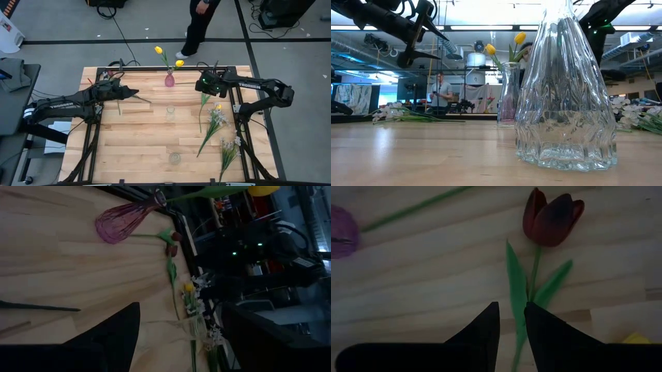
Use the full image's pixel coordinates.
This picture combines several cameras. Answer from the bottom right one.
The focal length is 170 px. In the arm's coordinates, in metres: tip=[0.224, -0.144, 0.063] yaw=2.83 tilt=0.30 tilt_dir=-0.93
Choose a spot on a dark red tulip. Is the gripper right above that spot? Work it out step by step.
Dark red tulip: pixel (551, 217)
Where the gripper would land: (524, 285)
Gap right in the image ~ 0.022 m
Gap up in the image ~ 0.063 m
Image right, in the arm's axes = (cos(yaw), sin(yaw)) = (cos(2.83), sin(2.83)) = (-0.952, 0.307)
Image up, in the arm's axes = (-sin(yaw), cos(yaw)) = (-0.307, -0.952)
Move = gap right * image right + gap up * image up = 0.022 * (-0.952, 0.307) + 0.063 * (-0.307, -0.952) = (-0.040, -0.053) m
New position = tip + move = (0.224, -0.144) + (-0.040, -0.053) = (0.184, -0.197) m
Distance to move = sqrt((-0.040)**2 + (-0.053)**2) = 0.066 m
Lined up (within 0.02 m)? 0.066 >= 0.02, so no
